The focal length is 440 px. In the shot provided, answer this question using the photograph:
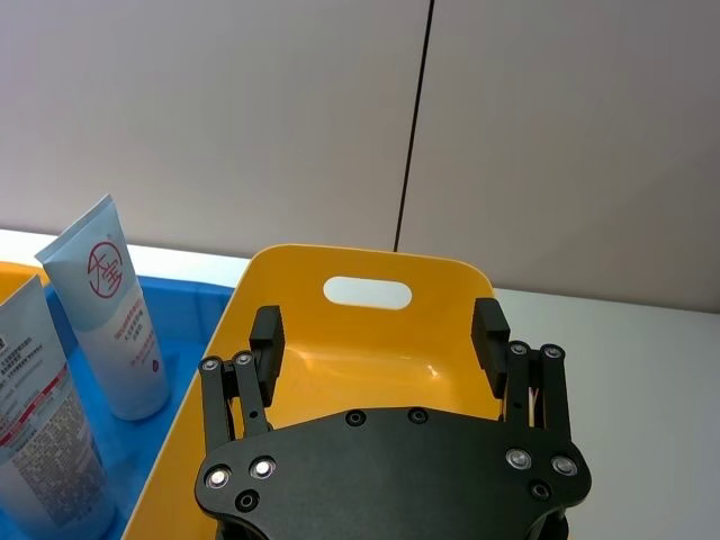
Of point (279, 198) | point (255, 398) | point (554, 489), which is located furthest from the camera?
point (279, 198)

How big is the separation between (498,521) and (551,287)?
476 millimetres

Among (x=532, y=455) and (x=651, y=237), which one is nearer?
(x=532, y=455)

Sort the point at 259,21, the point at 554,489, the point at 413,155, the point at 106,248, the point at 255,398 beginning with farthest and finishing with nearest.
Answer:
the point at 413,155
the point at 259,21
the point at 106,248
the point at 255,398
the point at 554,489

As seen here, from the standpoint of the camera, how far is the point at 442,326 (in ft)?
1.21

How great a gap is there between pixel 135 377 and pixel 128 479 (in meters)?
0.07

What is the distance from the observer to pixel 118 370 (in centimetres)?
30.2

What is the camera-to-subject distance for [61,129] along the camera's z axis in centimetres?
45.0

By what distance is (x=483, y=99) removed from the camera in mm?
392

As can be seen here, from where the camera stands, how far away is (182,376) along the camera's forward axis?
380 millimetres

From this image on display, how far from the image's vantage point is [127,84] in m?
0.41

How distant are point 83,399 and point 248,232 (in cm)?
23.5

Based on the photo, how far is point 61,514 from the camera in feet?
0.81

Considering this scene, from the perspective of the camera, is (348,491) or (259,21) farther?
(259,21)

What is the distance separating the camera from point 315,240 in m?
0.51

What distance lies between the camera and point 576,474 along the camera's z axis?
4.10 inches

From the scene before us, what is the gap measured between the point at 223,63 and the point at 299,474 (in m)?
0.39

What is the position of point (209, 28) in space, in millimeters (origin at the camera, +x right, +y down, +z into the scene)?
(-131, -206, 376)

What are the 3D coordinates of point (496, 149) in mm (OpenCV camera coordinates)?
(128, -114, 420)

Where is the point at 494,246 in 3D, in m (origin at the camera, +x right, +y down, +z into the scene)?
(0.147, -0.024, 0.492)

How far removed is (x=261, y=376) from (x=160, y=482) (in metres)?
0.10

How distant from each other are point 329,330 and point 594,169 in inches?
11.66

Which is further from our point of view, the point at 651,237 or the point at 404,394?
the point at 651,237
